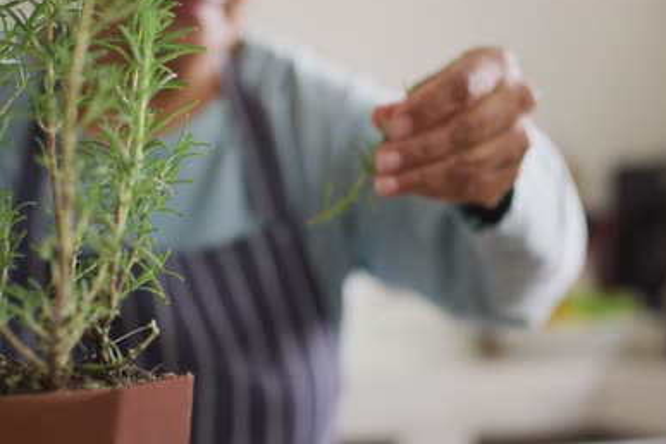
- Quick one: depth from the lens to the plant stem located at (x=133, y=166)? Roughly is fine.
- 82 cm
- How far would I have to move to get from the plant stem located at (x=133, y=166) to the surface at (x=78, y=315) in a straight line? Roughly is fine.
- 9 cm
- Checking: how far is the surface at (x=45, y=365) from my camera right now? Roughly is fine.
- 78 cm
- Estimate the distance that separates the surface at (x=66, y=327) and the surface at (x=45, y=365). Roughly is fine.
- 2 cm
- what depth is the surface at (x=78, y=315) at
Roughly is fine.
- 78 cm
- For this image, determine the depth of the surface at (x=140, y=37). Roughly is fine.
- 84 cm
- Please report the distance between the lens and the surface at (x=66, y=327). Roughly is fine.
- 78 cm
